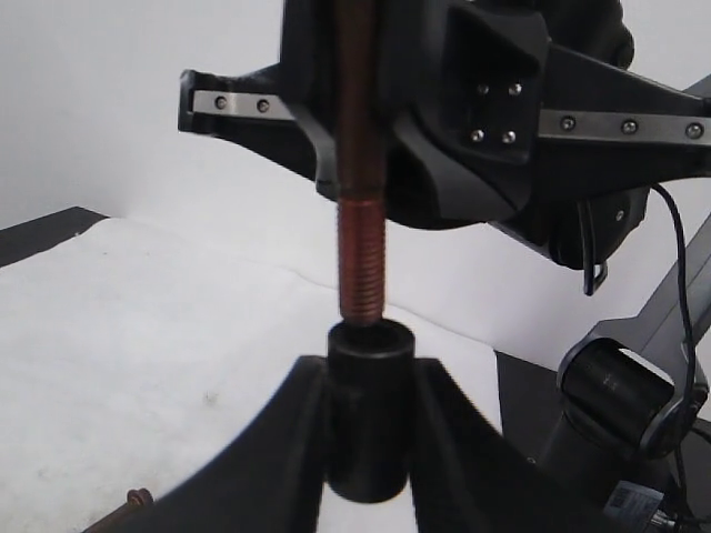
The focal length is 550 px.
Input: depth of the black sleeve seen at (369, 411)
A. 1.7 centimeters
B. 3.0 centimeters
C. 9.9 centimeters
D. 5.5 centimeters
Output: C
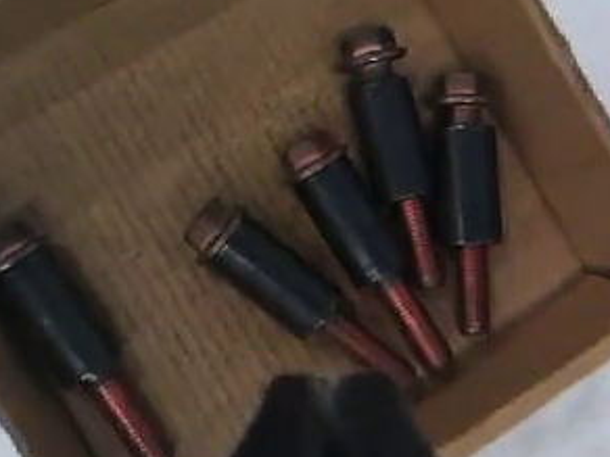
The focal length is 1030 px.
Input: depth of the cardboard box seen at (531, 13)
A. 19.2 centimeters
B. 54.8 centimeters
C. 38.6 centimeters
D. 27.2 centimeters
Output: D
